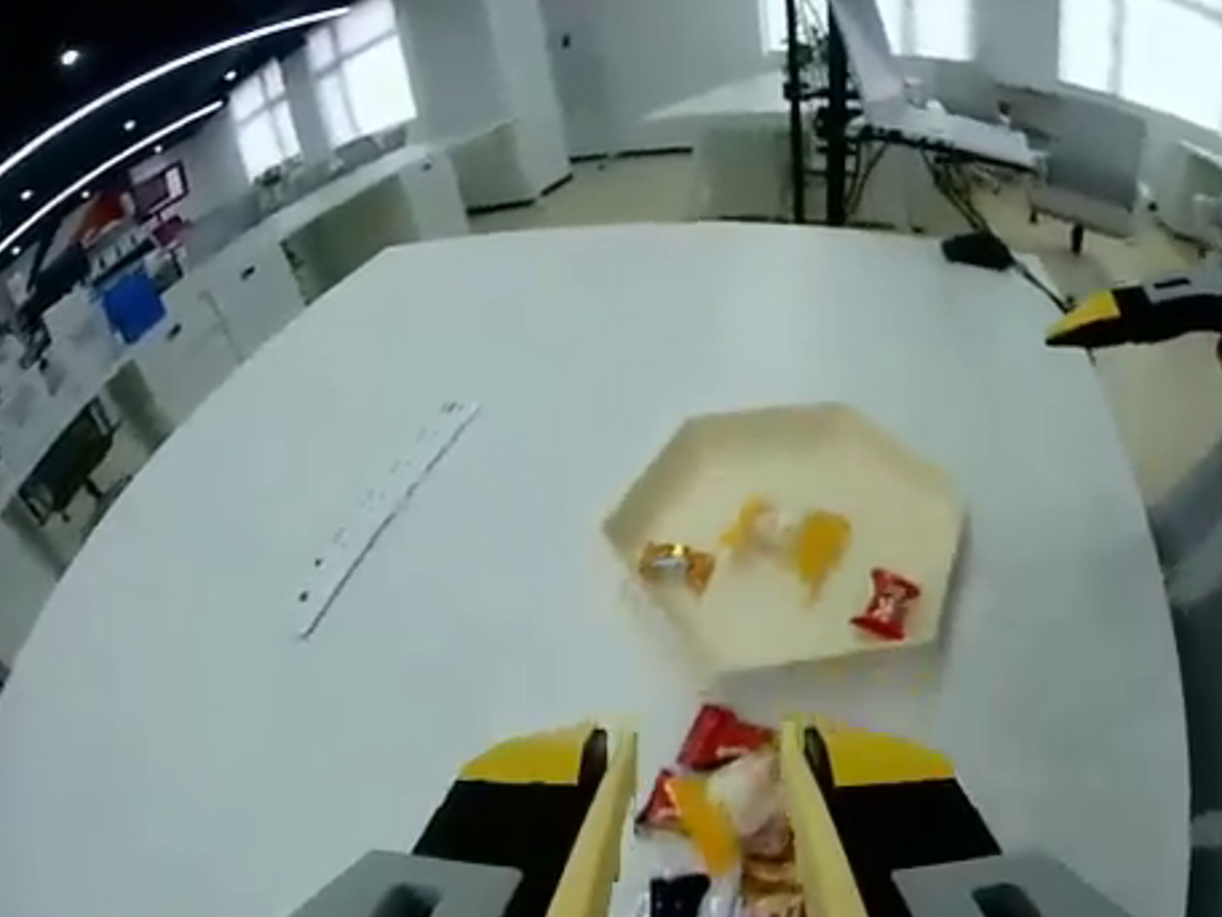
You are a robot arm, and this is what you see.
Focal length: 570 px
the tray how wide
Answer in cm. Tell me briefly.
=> About 21.2 centimetres, judging by the image.
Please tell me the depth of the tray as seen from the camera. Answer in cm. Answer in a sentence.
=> It's about 39.9 centimetres away.
